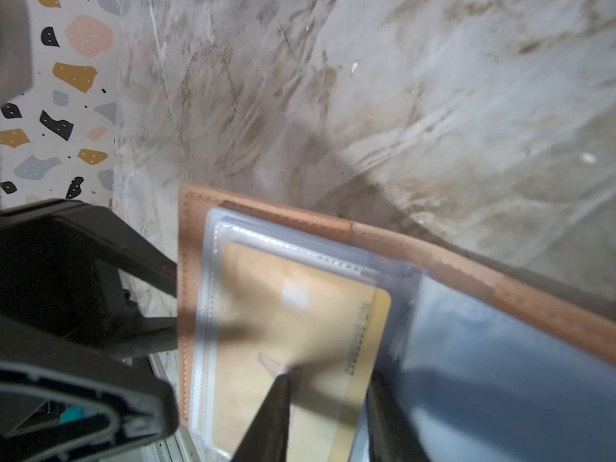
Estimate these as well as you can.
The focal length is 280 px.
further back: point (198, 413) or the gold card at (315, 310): point (198, 413)
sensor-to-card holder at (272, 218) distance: 9.1 cm
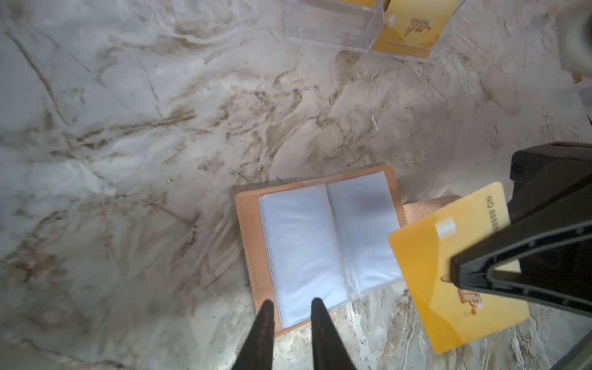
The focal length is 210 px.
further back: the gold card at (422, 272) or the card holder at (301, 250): the card holder
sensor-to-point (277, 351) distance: 16.1 cm
